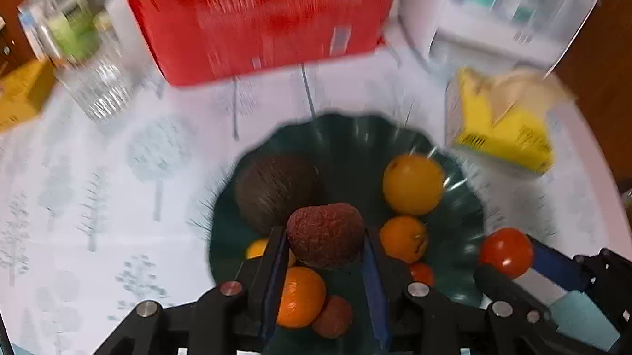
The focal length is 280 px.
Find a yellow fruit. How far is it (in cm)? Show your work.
Pixel: (412, 177)
Edge pixels: (408, 214), (417, 153)
Span in the image = sqrt((417 - 408)^2 + (214 - 153)^2) = 62 px
Physical span: about 5.0 cm
Distance from the camera = focal length * physical span / span in the image = 280 * 5.0 / 62 = 22.6 cm
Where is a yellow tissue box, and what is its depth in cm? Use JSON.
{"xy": [512, 134], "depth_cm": 24.6}
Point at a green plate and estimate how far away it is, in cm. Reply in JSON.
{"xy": [350, 150], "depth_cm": 26.7}
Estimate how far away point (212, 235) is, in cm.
20.5
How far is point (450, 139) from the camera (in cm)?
28.5
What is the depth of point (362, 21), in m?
0.293
